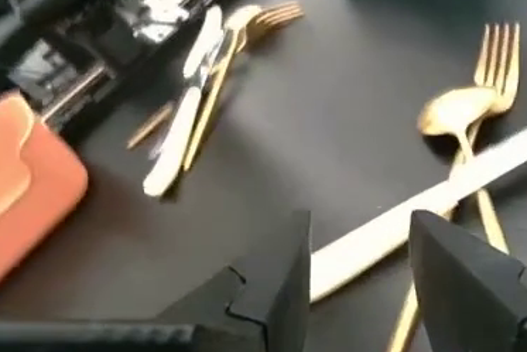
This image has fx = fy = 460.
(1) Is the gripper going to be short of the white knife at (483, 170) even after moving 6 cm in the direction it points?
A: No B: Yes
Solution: B
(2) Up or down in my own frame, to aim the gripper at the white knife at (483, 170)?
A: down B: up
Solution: A
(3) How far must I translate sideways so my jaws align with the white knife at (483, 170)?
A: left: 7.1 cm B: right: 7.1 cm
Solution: B
